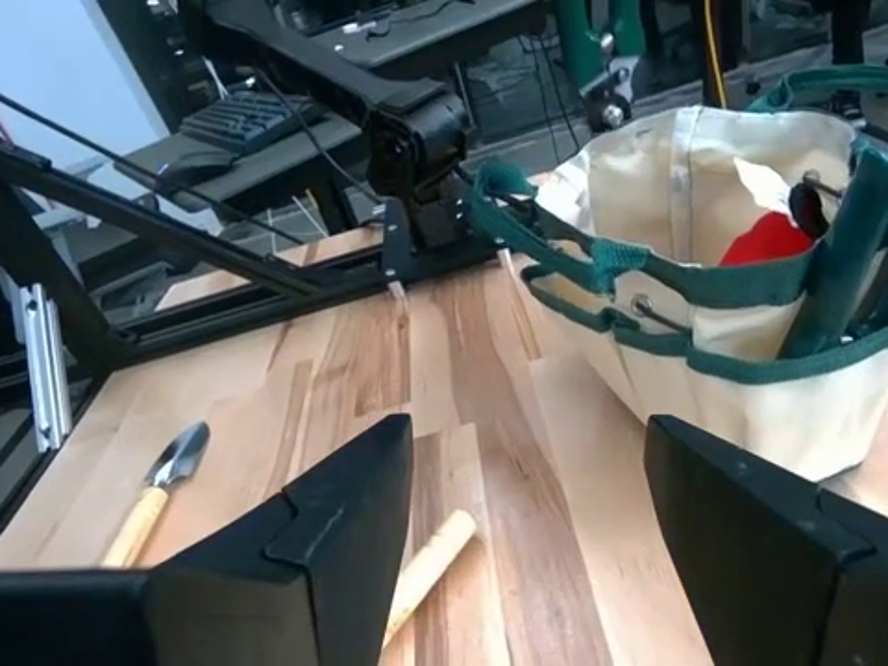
Prompt: How far must the jaws travel forward to reach the level of the bag at (683, 326)?
[1] 5in [2] 10in
Response: [1] 5in

Prompt: Relative to the gripper, how far over to the left or right is the bag at (683, 326)?
[1] 3in to the left [2] 3in to the right
Response: [2] 3in to the right

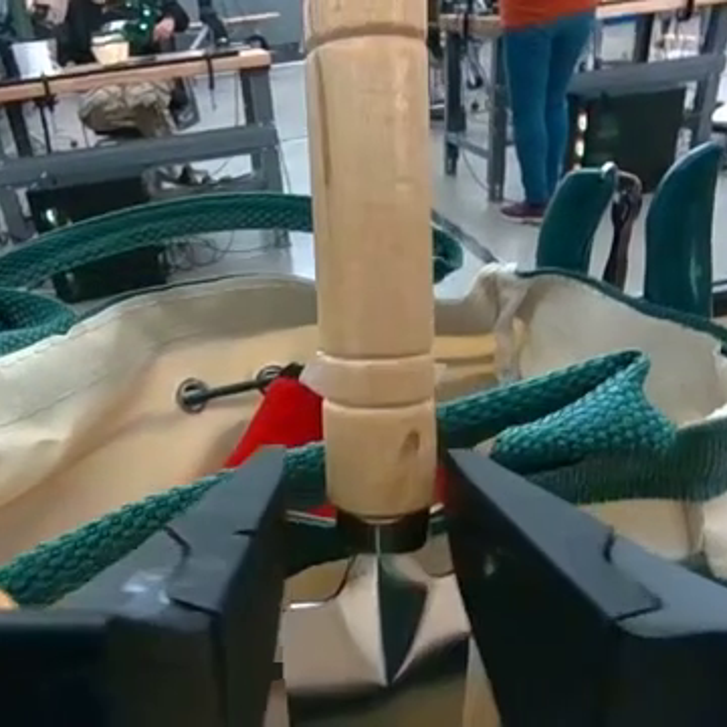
Prompt: How far must the jaws travel forward to reach the level of the bag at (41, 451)?
[1] 2in [2] 3in
Response: [1] 2in

Prompt: Relative to the gripper, how far over to the left or right is the bag?
[1] 3in to the left [2] 3in to the right
Response: [1] 3in to the left

